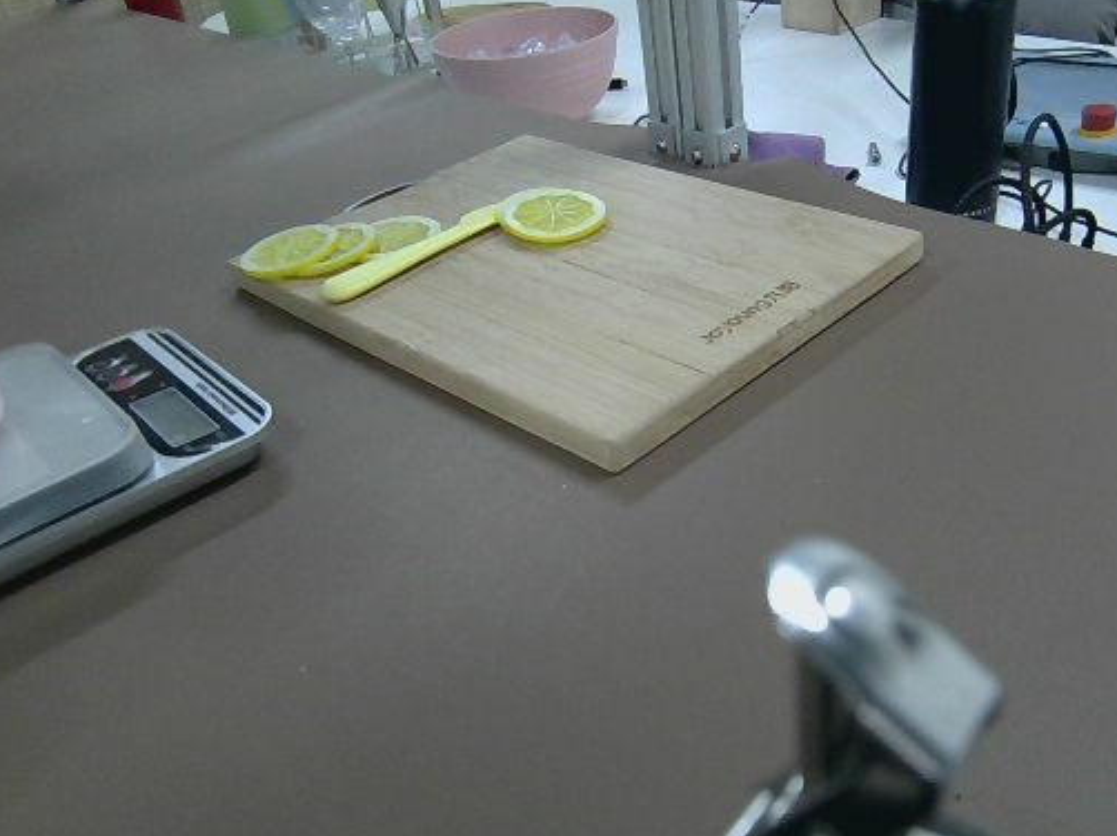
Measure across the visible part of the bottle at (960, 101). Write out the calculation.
Real size ≈ 6.6 cm
Endpoints: (912, 99), (1006, 103)
Size in pixels = sqrt((1006 - 912)^2 + (103 - 99)^2) = 94 px
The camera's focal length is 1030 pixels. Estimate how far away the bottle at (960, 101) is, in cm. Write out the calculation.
Depth = focal length * real size / size in pixels = 1030 * 6.6 / 94 = 72.3 cm
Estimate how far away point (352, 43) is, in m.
1.20
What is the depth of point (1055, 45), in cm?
111.6
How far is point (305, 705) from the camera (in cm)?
34.7
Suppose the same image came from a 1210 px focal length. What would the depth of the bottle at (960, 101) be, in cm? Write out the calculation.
Depth = focal length * real size / size in pixels = 1210 * 6.6 / 94 = 85.0 cm
